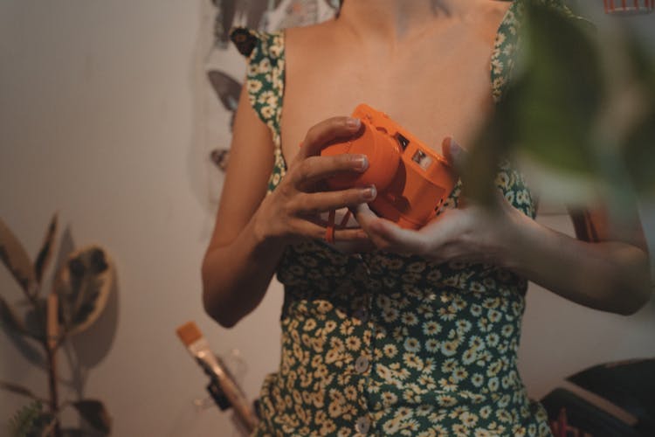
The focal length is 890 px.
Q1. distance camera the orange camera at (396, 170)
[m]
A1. Around 0.68 m

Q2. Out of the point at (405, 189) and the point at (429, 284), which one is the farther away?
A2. The point at (429, 284)

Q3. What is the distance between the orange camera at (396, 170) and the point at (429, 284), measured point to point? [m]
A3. Around 0.16 m

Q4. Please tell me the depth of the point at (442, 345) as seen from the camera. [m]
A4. Around 0.80 m

